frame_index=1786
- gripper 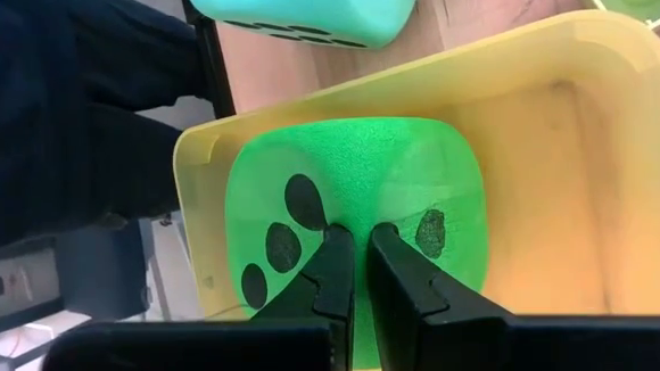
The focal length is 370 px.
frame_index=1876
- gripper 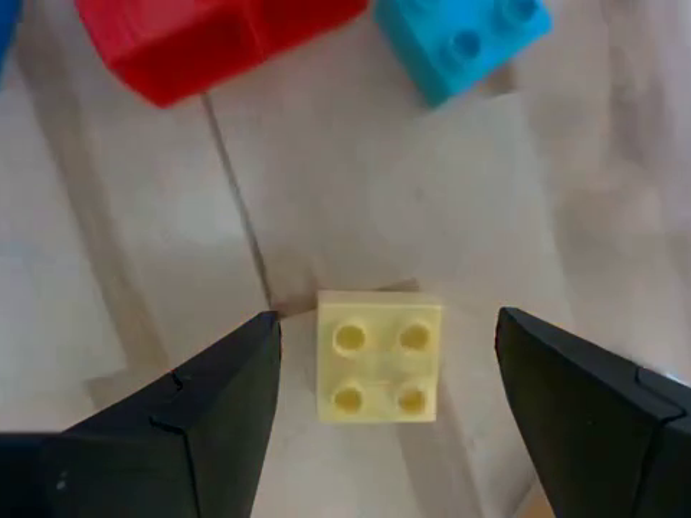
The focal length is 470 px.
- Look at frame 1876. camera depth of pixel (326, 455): 6 inches
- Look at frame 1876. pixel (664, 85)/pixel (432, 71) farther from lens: pixel (664, 85)
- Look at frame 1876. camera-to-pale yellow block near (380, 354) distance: 5 inches
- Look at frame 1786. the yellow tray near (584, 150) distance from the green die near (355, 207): 4 inches
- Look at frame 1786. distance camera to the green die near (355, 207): 4 inches
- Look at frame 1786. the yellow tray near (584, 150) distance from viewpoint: 6 inches
